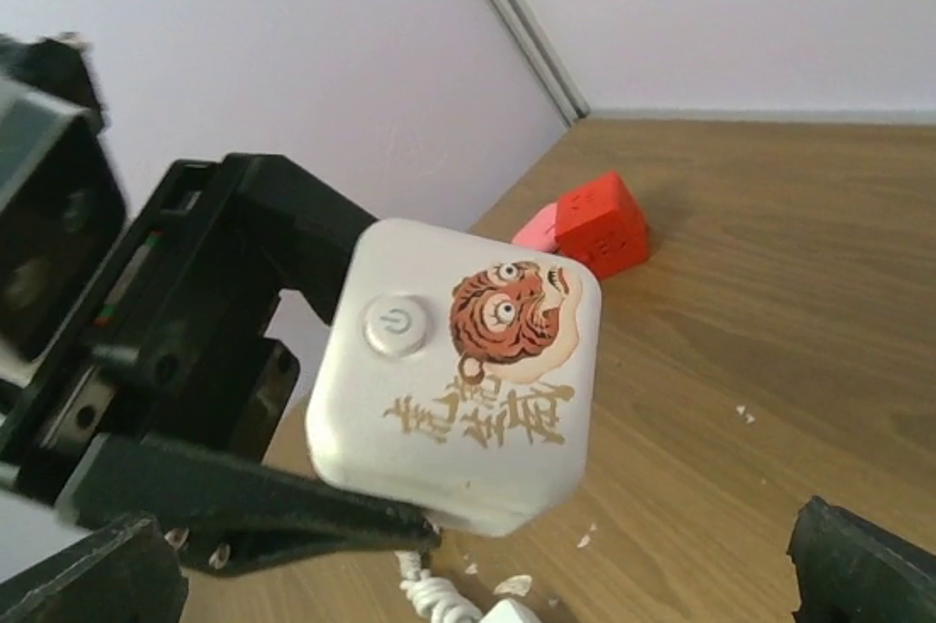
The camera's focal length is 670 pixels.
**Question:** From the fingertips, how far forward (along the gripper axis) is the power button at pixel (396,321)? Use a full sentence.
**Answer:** For the fingertips to be even with the power button at pixel (396,321), the arm must advance 4.8cm.

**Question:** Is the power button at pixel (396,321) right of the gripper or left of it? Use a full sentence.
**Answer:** To center on the power button at pixel (396,321), the arm must translate left.

